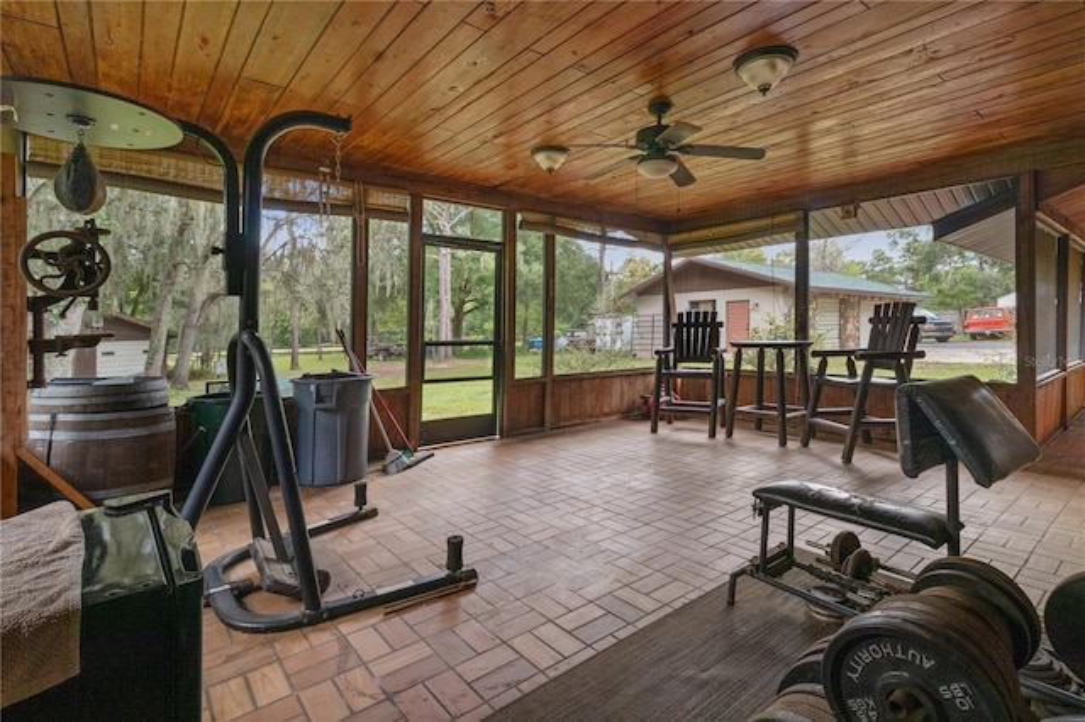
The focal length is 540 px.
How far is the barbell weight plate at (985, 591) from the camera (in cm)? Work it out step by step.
Edge pixels: (925, 565), (1039, 645)
True span ~ 35.3 cm
Apparent span = sqrt((1039 - 925)**2 + (645 - 565)**2) = 139 px
Distance = focal length * true span / apparent span = 540 * 35.3 / 139 = 137.1 cm
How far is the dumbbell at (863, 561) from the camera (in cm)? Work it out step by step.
Edge pixels: (841, 530), (909, 579)
True span ~ 33.1 cm
Apparent span = sqrt((909 - 841)**2 + (579 - 530)**2) = 84 px
Distance = focal length * true span / apparent span = 540 * 33.1 / 84 = 212.8 cm
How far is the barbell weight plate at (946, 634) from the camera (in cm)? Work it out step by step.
Edge pixels: (918, 595), (1019, 721)
True span ~ 31.9 cm
Apparent span = sqrt((1019 - 918)**2 + (721 - 595)**2) = 161 px
Distance = focal length * true span / apparent span = 540 * 31.9 / 161 = 107.0 cm
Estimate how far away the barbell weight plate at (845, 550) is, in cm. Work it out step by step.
Edge pixels: (857, 535), (830, 565)
True span ~ 16.7 cm
Apparent span = sqrt((857 - 830)**2 + (565 - 535)**2) = 40 px
Distance = focal length * true span / apparent span = 540 * 16.7 / 40 = 225.4 cm
